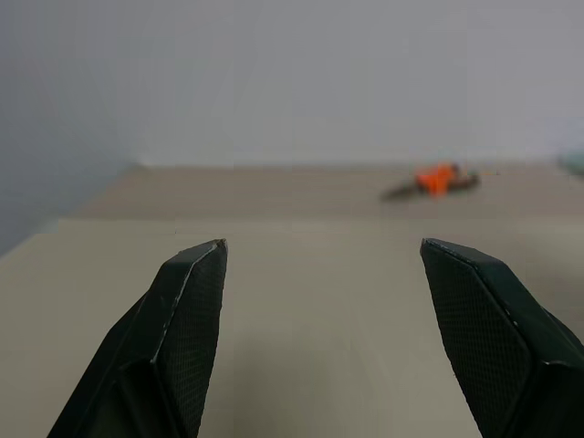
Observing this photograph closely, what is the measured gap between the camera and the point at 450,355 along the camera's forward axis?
8.5 cm

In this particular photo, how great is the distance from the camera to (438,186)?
50.7 cm

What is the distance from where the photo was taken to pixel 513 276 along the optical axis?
72 mm

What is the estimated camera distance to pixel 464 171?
1.814 feet

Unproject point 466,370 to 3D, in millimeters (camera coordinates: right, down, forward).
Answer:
(37, 32, 76)

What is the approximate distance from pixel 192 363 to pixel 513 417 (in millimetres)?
59

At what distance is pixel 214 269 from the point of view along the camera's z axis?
90 millimetres

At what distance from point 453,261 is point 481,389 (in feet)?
0.088

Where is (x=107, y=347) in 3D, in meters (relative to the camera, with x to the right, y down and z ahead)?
(-0.032, 0.022, 0.061)

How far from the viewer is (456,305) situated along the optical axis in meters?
0.081

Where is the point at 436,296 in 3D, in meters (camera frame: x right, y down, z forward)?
(0.038, 0.020, 0.094)

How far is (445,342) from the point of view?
0.088 meters

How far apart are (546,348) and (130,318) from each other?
7.1cm

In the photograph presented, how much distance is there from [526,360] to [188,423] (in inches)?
2.37

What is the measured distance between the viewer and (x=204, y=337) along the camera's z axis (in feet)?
0.257

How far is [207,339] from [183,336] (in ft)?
0.045

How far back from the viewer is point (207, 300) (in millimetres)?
83

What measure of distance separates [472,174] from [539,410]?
1.811 feet
